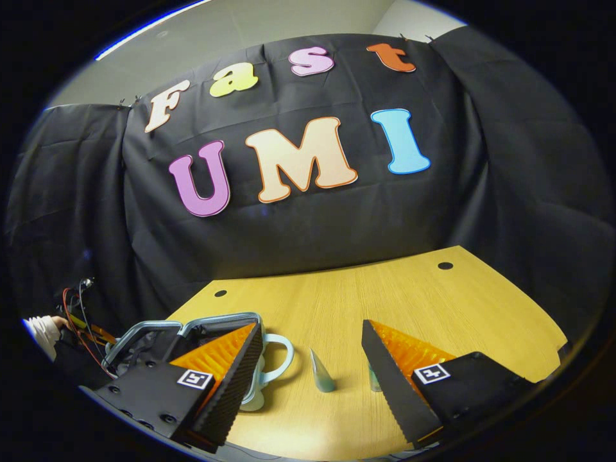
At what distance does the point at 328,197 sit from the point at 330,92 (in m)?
0.532

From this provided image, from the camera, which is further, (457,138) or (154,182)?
(154,182)

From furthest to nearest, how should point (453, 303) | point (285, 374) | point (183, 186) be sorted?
point (183, 186)
point (453, 303)
point (285, 374)

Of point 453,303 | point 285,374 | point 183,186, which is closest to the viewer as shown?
point 285,374

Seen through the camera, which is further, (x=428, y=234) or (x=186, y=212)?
(x=186, y=212)

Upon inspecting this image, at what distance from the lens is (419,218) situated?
719mm

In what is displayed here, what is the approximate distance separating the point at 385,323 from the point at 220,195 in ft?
2.514

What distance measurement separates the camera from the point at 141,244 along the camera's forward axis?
0.913 meters

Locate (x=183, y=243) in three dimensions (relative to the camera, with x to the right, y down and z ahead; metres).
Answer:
(-0.603, 0.063, 0.872)

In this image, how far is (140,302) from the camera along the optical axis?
0.882 meters

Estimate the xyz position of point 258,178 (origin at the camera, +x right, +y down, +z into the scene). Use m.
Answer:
(-0.190, -0.229, 0.759)

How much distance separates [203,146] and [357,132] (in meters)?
0.628

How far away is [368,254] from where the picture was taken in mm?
781

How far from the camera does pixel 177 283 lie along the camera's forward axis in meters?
0.935

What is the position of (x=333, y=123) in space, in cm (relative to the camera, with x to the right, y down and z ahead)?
(9.7, -47.6, 70.5)

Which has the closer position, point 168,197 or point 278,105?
point 278,105

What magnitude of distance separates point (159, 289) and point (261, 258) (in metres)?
0.764

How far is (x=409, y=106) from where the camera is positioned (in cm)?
63.7

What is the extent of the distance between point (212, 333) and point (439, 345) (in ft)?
1.873

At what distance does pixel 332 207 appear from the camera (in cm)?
75.5

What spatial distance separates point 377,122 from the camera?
2.219 feet

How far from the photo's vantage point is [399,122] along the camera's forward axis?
2.158 ft

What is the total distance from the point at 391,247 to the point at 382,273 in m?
0.139
